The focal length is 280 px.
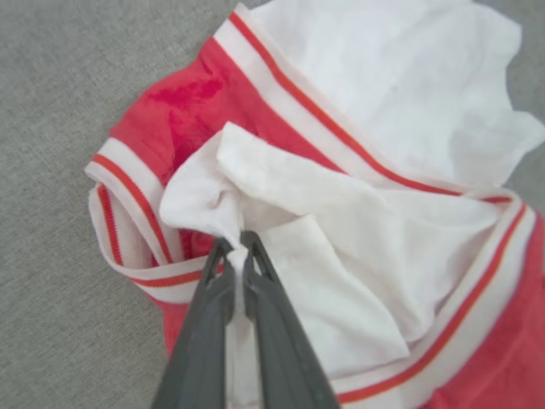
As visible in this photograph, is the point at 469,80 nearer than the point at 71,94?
No

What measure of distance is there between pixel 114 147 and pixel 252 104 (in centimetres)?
5.6

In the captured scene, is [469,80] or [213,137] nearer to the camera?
[213,137]

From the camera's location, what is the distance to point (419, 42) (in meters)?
0.127

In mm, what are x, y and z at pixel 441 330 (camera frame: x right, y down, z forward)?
(70, 53, 124)

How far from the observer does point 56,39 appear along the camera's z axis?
0.357 feet

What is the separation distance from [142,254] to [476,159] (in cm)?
15.3

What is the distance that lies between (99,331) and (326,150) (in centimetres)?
12.9

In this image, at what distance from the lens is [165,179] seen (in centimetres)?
10.2

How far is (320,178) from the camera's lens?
0.346 feet

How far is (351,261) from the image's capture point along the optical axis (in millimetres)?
114

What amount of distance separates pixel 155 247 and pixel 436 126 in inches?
5.40

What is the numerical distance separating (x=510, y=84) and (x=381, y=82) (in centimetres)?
8.5

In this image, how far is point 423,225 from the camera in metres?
0.120

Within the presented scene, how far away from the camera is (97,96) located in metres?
0.112

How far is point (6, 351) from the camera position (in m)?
0.111

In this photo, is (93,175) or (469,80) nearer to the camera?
(93,175)

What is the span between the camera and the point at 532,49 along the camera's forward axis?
15.6cm

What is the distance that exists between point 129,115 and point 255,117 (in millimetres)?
50

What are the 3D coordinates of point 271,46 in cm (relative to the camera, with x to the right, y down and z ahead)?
(0.0, -6.3, 10.8)

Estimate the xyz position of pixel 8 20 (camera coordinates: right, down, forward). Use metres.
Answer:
(-0.118, -0.083, 0.105)
